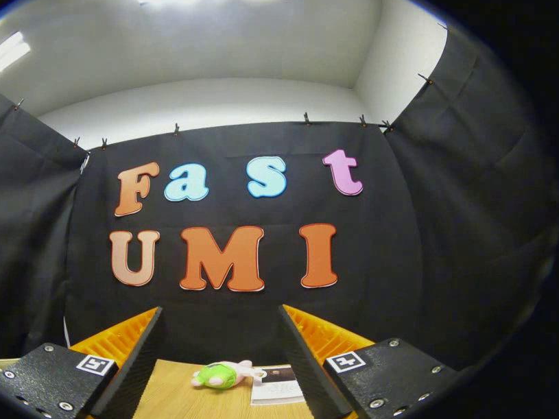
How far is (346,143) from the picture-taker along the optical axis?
1.253 metres

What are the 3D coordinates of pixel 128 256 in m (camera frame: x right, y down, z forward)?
(-0.700, 0.258, 0.867)

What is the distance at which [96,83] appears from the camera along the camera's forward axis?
1.608 meters

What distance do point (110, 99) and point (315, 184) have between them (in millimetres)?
2741

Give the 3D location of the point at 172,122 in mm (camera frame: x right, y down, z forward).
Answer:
(-962, -973, 1815)

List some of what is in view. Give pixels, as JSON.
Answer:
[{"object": "printed paper card", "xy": [277, 385]}]

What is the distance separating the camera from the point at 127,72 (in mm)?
1667

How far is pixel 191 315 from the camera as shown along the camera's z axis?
2.586 feet

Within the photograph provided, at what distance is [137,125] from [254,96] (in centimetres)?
127.4

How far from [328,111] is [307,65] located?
75.1 cm

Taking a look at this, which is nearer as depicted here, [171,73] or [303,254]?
[303,254]

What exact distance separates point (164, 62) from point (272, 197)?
7.350ft

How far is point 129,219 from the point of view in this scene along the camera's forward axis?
94.8 cm

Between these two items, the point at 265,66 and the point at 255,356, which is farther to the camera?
the point at 265,66

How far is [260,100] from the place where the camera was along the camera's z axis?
211.4cm

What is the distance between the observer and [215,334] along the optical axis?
2.514 feet

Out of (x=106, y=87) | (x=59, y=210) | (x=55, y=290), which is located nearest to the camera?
(x=55, y=290)

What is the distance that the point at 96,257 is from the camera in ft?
2.750
